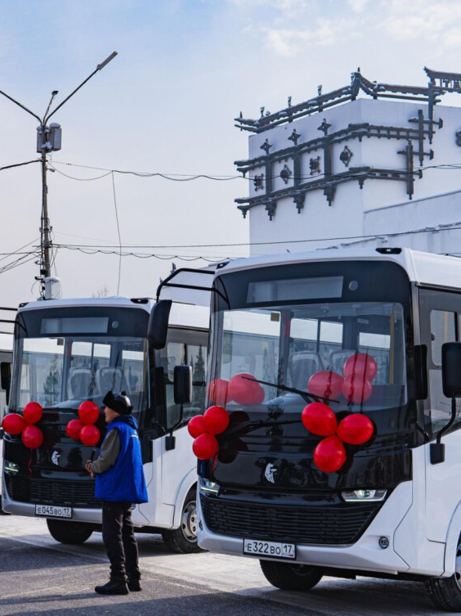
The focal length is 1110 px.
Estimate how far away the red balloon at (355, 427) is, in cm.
868.8
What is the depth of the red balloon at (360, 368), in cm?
895.3
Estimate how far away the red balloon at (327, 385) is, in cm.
902.3
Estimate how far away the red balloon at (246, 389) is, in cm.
950.0
